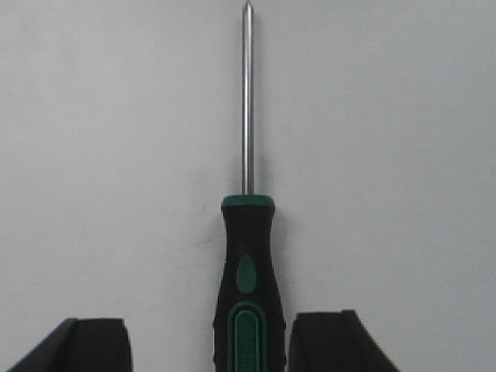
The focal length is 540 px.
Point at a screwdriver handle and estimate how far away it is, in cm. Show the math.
Position in the image: (249, 323)
Opposite edges: (214, 320), (283, 320)
Span in pixels = 283 − 214 = 69 px
Real span ≈ 3.0 cm
Distance = focal length × real span / span in pixels = 540 × 3.0 / 69 = 23.5 cm
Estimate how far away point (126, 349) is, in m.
0.10
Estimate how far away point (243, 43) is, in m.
0.29
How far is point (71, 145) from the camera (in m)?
0.29
